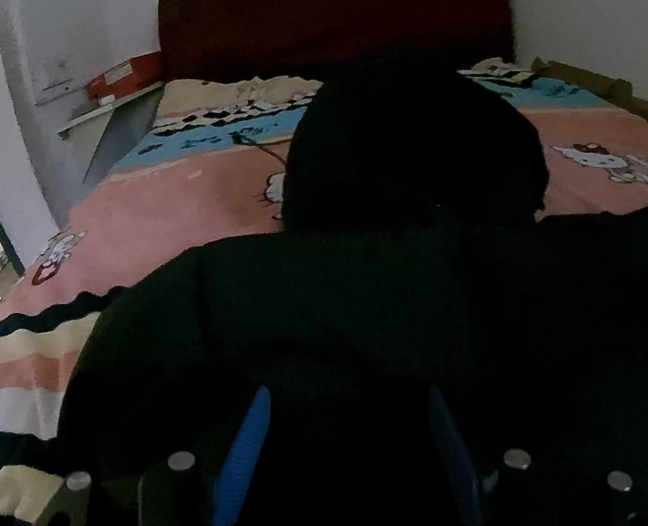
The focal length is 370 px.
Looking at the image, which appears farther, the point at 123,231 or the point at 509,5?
the point at 509,5

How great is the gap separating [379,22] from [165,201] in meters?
1.163

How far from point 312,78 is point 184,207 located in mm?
1019

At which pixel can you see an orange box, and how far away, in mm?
(125, 76), 1071 mm

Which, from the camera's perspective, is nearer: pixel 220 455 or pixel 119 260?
pixel 220 455

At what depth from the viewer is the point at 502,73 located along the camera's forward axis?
1.114 metres

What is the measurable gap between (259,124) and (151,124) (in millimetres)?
635

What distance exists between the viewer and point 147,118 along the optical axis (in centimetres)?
122.9

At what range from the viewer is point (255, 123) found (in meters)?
0.929

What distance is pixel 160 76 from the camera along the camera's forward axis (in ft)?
4.046

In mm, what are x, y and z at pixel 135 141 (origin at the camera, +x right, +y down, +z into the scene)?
(-714, -472, 1207)

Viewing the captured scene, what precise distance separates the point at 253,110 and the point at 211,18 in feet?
1.762

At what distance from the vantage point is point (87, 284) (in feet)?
1.166

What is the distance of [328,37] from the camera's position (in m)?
1.217

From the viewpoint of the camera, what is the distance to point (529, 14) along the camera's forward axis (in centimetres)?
110.6

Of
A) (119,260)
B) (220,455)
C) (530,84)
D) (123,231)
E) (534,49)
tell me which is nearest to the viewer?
(220,455)

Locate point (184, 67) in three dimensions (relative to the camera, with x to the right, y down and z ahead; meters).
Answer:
(-0.551, -0.774, 1.218)

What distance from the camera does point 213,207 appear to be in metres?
0.485
